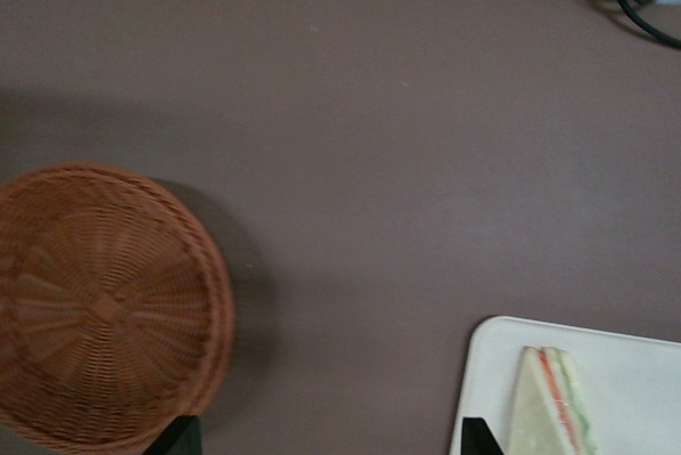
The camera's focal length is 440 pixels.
From the jaws, how far left or right is the sandwich in centimeters? Format: JSON Use signs: + is left.
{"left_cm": -22.1}

The sandwich: still ahead of the fingertips after they advance 13 cm in the direction they face? Format: JSON
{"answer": true}

